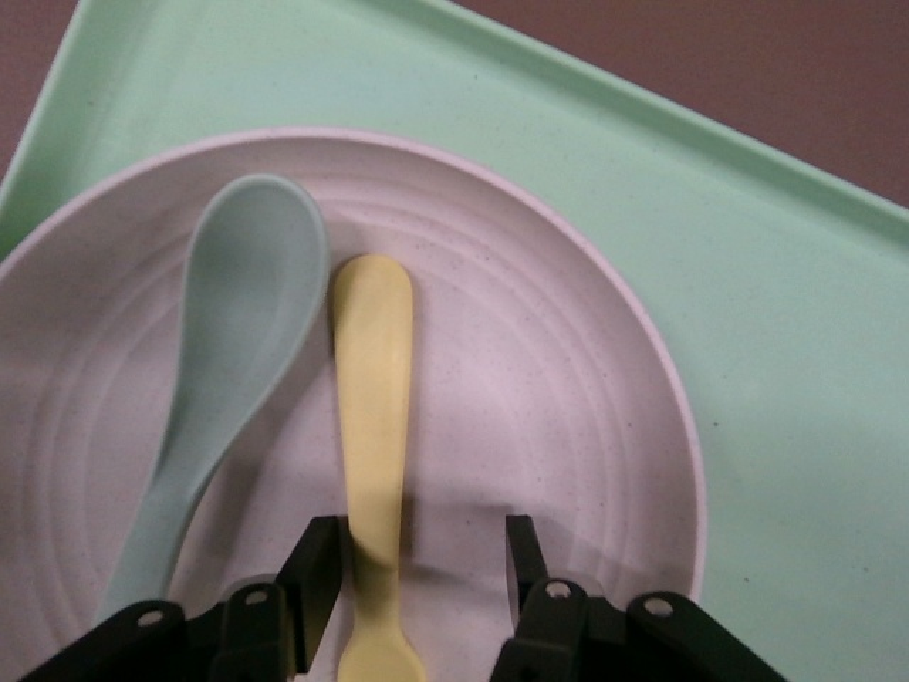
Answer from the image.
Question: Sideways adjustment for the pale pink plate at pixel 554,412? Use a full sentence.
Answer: Measured left/right from the fingertips, the pale pink plate at pixel 554,412 sits 39 millimetres right.

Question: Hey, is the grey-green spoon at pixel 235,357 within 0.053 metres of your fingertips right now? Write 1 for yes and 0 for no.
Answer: 0

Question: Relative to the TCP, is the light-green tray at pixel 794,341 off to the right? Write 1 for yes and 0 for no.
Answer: 1

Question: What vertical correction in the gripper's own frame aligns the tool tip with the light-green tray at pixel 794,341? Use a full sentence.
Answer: The up/down move of the end effector in its own frame that lines it up with the light-green tray at pixel 794,341 is 60 millimetres up.

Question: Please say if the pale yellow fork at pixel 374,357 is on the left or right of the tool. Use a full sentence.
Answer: Measured against the claw, the pale yellow fork at pixel 374,357 lies left.

